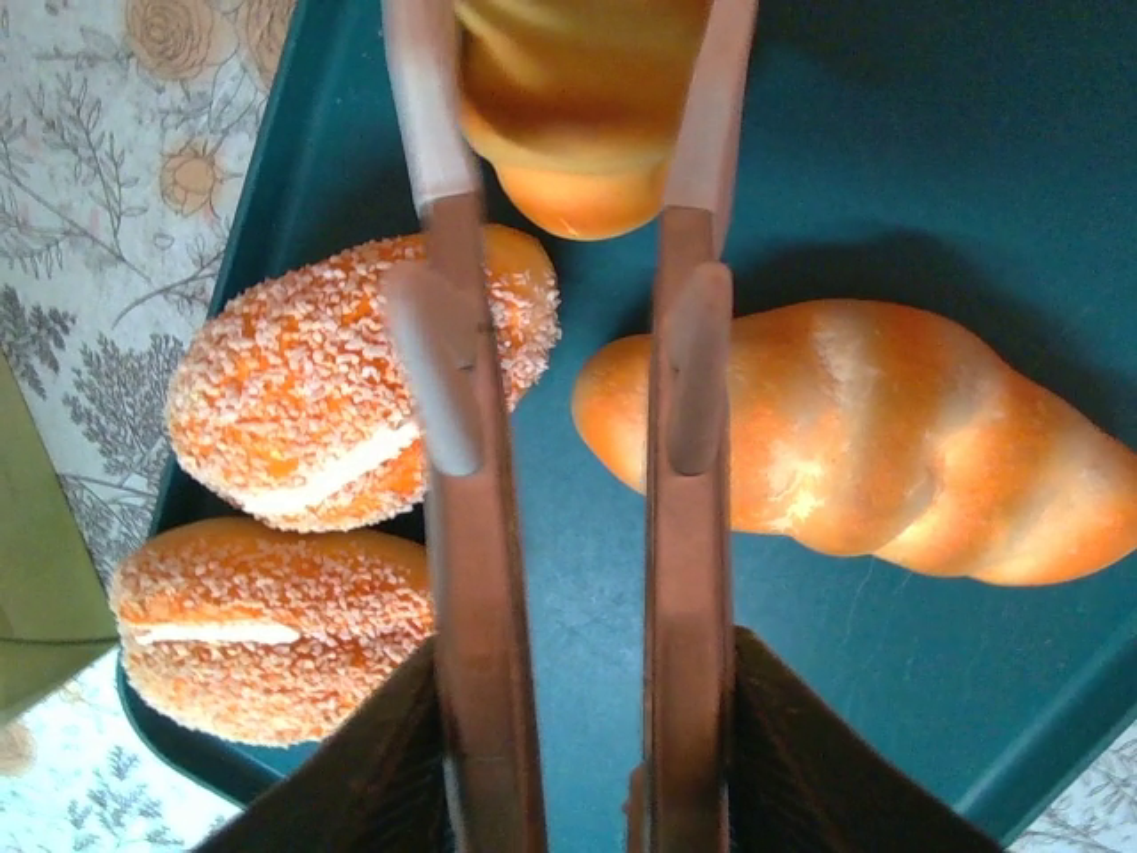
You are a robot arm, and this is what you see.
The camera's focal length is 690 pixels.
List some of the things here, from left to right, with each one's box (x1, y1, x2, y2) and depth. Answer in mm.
1. sugar coated bread bun: [110, 519, 433, 746]; 169 mm
2. teal plastic tray: [121, 0, 1137, 853]; 156 mm
3. sugar coated bread bun: [165, 226, 560, 531]; 146 mm

